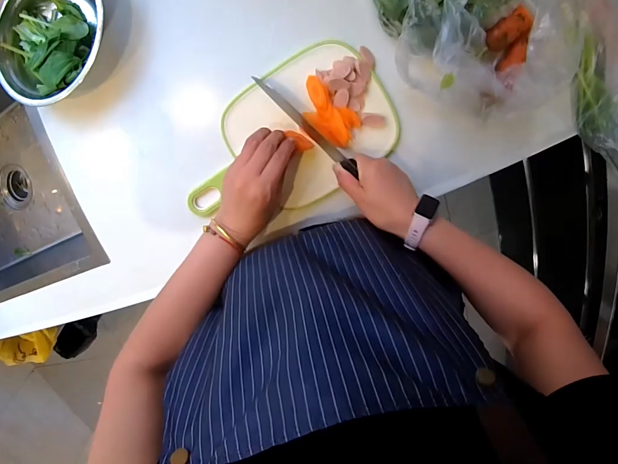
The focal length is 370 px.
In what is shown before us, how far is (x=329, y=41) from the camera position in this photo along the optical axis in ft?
1.318

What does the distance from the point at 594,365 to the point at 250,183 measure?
1.271 ft

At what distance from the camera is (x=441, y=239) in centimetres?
37.8

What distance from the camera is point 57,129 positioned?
1.386 ft

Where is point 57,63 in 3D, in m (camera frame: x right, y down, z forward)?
(-0.301, -0.195, 0.328)

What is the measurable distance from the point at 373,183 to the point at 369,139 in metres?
0.080

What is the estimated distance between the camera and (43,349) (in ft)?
2.412

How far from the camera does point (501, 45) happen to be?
0.385m

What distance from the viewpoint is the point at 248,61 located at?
0.401m

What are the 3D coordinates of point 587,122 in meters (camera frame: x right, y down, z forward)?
(0.437, -0.149, 0.425)

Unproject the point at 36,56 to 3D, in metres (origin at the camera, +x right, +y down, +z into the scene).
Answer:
(-0.348, -0.217, 0.331)

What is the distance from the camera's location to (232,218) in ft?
1.344

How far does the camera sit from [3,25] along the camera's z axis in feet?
0.995

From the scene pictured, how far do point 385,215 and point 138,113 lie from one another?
0.335 metres

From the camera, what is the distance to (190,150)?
0.442 m

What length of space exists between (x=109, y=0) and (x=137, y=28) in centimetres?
6.7
